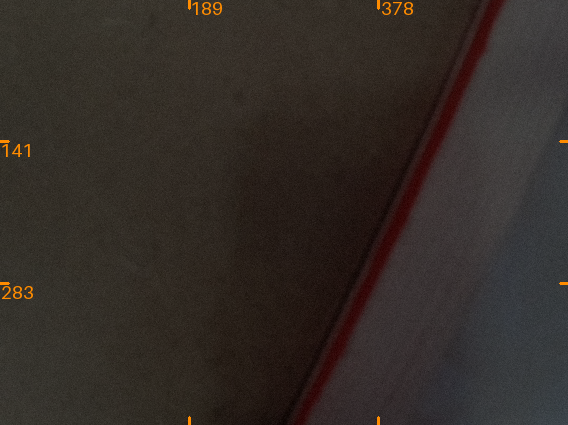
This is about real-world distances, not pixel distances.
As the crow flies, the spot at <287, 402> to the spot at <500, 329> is 1.7in.
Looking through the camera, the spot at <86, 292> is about 3.6in away.
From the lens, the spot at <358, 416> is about 3.4in away.
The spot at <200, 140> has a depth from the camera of 3.4in.
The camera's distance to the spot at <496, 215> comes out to 3.1in.
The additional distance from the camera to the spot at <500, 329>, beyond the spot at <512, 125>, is 0.9in.
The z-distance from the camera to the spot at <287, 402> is 3.8in.
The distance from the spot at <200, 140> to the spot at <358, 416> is 2.1in.
